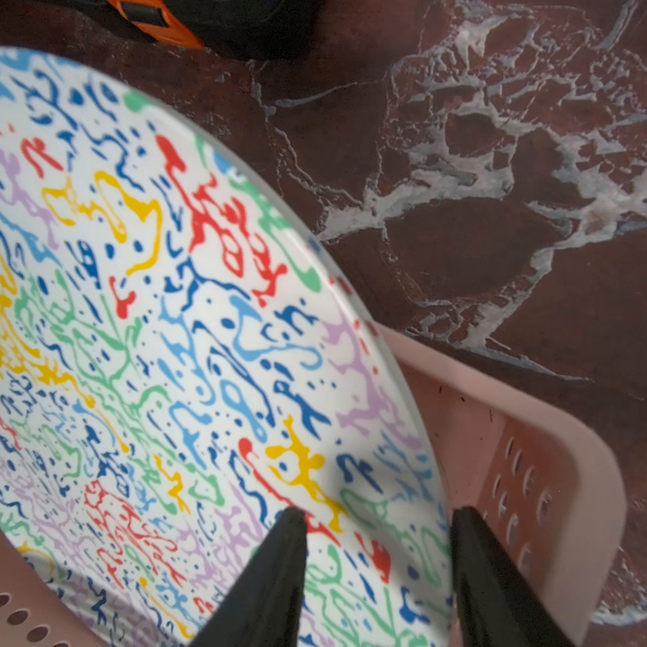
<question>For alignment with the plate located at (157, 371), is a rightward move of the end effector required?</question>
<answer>No.</answer>
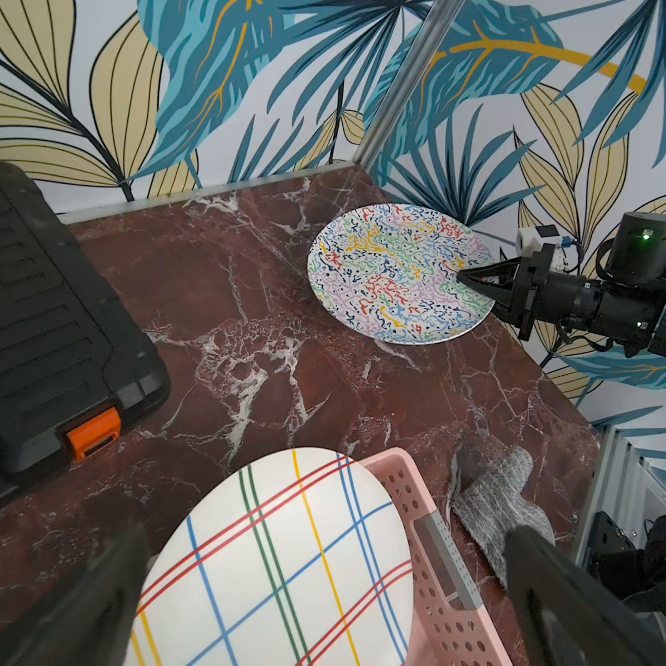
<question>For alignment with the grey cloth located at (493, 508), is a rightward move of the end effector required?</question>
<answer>Yes.</answer>
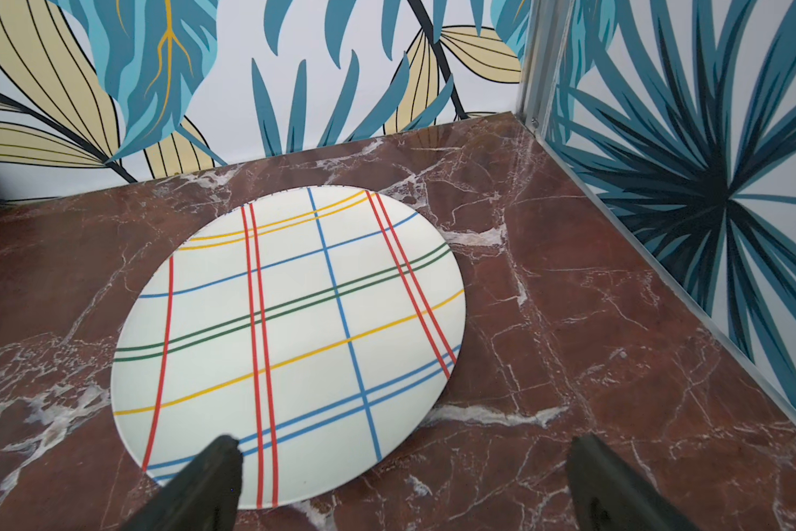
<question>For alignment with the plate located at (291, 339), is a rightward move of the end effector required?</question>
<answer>No.</answer>
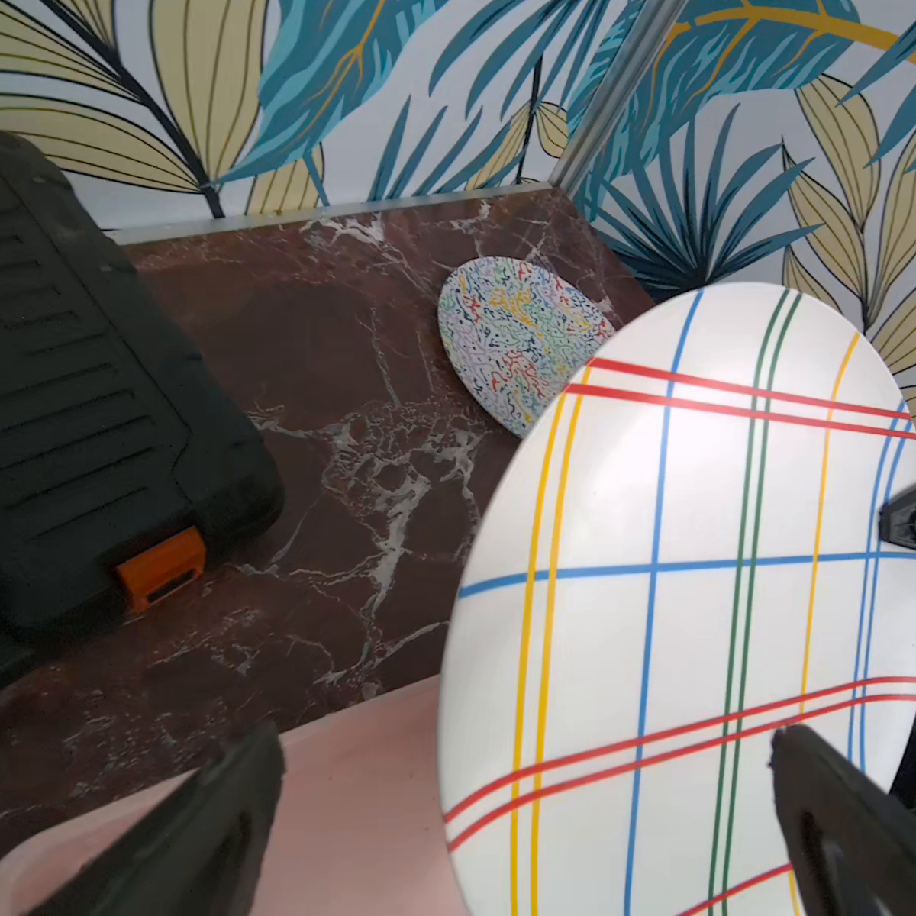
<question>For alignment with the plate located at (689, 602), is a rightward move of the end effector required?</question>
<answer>Yes.</answer>
